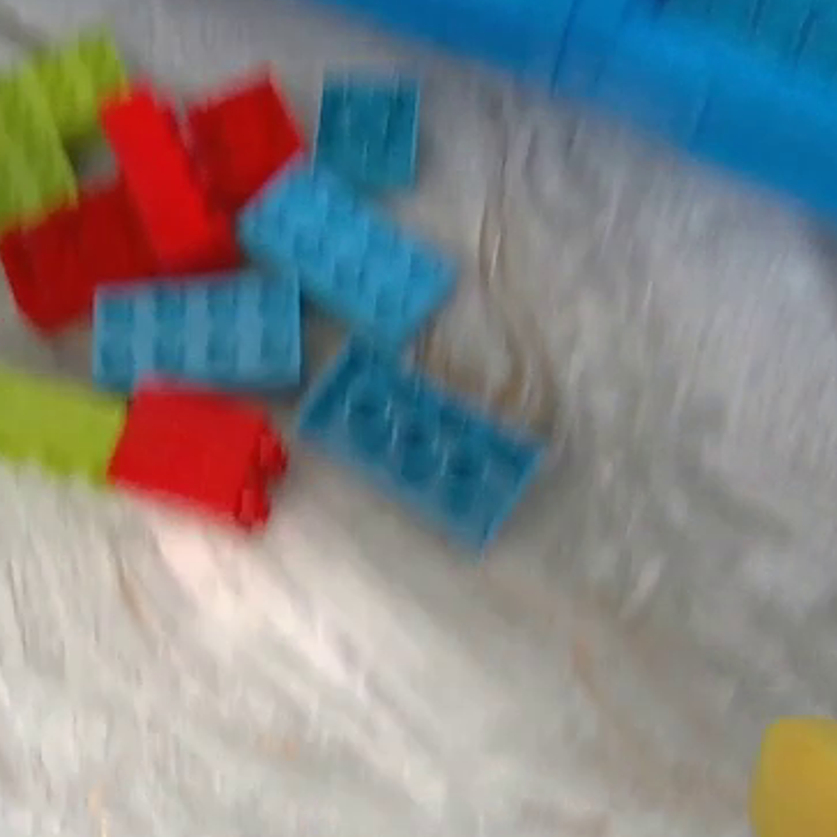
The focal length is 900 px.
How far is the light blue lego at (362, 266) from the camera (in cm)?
28.1
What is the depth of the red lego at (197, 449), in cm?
25.0
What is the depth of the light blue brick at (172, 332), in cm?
27.7
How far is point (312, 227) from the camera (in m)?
0.277
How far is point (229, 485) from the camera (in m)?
0.244
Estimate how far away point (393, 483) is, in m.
0.250
